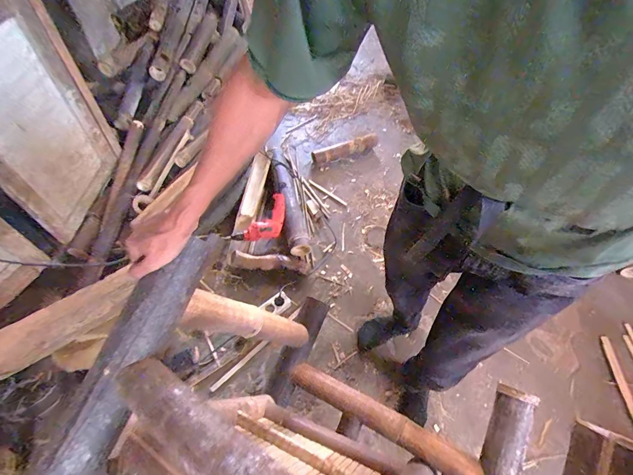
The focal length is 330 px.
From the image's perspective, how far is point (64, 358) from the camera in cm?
93.4

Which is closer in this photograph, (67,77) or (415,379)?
(415,379)

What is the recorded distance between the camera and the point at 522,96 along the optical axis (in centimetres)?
20.0

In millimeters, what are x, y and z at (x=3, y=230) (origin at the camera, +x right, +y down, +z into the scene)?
(-923, -21, 972)

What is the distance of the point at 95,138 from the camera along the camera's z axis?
1.167 meters

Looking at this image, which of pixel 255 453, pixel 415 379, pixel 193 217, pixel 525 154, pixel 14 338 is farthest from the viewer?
pixel 415 379

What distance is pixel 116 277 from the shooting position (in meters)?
0.975

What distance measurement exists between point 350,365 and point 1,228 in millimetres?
1133

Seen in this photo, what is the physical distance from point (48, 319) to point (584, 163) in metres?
1.139

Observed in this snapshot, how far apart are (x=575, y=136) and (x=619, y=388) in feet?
4.457

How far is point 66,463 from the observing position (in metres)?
0.434

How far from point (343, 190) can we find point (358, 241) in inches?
11.43

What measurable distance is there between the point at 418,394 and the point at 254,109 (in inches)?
39.36

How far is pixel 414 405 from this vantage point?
1.025m

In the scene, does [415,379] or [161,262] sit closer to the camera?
[161,262]

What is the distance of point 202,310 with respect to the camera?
0.551 meters

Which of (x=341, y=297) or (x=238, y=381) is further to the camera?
(x=341, y=297)

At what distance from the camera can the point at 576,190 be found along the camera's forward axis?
23.8 cm

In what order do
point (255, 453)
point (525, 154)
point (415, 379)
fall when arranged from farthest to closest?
point (415, 379) → point (255, 453) → point (525, 154)

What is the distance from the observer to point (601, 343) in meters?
1.177

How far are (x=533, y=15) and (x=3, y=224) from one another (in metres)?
1.310

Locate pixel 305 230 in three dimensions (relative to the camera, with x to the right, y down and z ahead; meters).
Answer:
(-0.044, -0.027, 1.341)

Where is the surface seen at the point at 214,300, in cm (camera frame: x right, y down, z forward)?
(-18.2, 11.2, 59.1)
